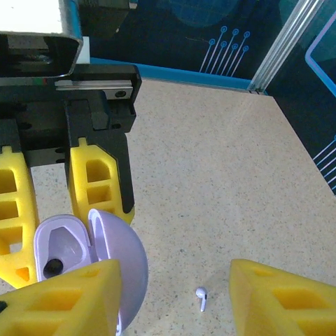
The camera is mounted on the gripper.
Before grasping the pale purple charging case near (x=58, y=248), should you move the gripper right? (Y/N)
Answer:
N
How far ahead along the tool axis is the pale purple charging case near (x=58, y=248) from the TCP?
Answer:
15 mm
